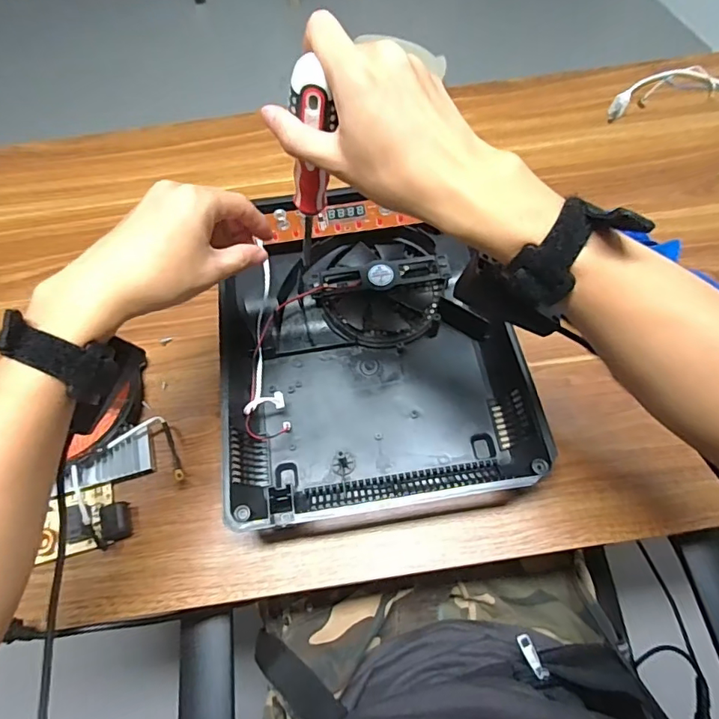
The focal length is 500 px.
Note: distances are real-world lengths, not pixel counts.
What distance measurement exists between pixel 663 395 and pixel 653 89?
0.599m

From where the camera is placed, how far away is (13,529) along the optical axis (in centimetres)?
27.8

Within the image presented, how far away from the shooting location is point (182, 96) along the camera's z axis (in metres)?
2.401

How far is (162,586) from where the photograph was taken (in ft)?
1.437

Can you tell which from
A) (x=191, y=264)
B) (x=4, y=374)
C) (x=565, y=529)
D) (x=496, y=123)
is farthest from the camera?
(x=496, y=123)

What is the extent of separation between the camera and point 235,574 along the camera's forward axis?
437 millimetres

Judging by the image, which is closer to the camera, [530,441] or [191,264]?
[191,264]

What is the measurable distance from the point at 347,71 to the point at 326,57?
0.059 ft

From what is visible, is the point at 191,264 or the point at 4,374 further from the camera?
the point at 191,264

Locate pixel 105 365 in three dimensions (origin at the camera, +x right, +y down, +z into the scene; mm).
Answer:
(-154, 4, 305)

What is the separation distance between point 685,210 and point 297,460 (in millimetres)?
533

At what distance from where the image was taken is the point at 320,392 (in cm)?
48.4

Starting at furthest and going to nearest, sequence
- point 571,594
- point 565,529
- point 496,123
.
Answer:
point 496,123
point 571,594
point 565,529

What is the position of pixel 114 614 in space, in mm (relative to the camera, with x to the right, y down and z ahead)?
(-210, 219, 430)

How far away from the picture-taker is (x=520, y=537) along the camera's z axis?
44.0 cm

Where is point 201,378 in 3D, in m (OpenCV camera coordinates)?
(-0.162, 0.020, 0.515)

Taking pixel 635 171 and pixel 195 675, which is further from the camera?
pixel 635 171

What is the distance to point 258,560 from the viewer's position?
17.37 inches

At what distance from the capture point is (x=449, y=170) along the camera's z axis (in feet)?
0.925

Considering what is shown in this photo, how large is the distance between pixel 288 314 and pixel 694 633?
58.2 cm

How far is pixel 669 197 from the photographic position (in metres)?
0.607

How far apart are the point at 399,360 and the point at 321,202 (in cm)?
18.2

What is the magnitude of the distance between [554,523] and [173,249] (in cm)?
38.1
